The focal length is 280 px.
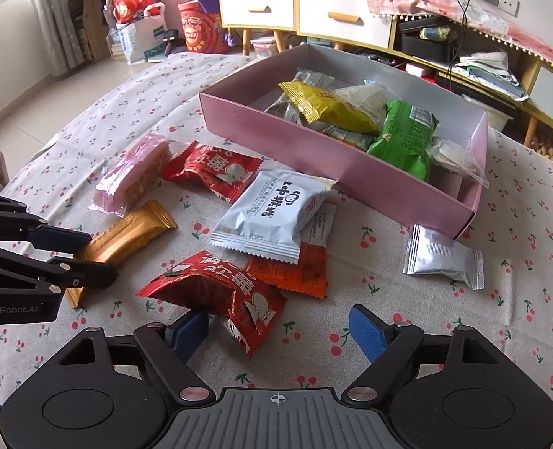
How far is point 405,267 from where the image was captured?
7.07 inches

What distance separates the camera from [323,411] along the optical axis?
0.049 m

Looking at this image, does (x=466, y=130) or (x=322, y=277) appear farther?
(x=466, y=130)

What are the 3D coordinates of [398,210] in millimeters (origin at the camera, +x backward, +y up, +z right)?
(-196, 11, 89)

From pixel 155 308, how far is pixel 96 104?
389 millimetres

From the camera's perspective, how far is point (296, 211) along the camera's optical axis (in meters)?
0.174

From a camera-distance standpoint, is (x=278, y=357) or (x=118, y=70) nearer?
(x=278, y=357)

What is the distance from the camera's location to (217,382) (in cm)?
13.8

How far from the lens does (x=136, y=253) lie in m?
0.191

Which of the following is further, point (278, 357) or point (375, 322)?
point (278, 357)

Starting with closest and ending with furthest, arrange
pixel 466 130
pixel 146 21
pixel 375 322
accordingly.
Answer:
pixel 375 322
pixel 466 130
pixel 146 21

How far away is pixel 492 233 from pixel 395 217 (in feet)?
0.322

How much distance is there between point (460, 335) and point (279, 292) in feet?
0.370

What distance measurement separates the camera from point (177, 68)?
0.417 meters

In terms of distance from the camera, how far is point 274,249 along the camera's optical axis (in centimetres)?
16.7

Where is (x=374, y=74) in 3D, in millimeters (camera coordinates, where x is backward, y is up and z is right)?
(-311, 192, 122)

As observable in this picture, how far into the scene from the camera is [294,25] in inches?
37.61

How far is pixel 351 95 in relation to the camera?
0.245 m

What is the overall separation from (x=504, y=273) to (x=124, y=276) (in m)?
0.288

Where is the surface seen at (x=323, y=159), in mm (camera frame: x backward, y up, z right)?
(-210, 49, 35)

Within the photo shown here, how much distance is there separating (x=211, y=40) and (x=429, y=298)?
5.115ft

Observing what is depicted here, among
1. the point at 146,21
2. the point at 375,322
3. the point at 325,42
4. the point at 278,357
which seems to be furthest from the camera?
the point at 146,21

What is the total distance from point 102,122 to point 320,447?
1.387 ft
